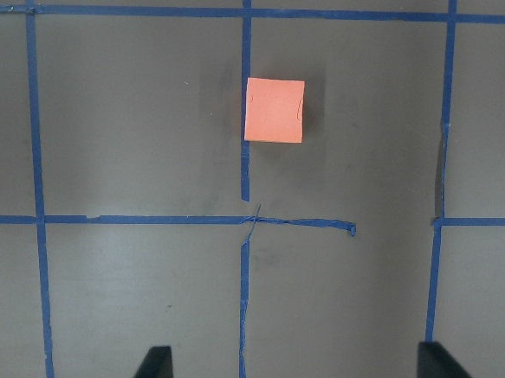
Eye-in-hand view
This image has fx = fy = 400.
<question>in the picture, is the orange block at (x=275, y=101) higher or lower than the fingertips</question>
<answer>higher</answer>
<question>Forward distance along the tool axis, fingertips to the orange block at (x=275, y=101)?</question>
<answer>10.9 in</answer>
